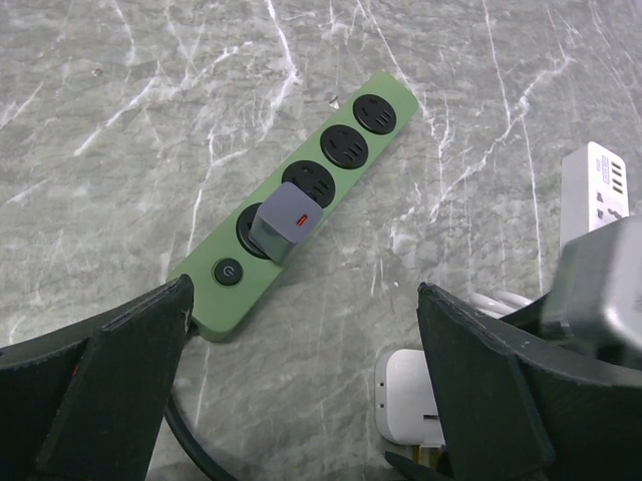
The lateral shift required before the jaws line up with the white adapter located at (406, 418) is 0.059 metres right.
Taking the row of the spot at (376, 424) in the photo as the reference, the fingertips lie above it.
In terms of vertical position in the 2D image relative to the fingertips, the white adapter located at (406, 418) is further down.
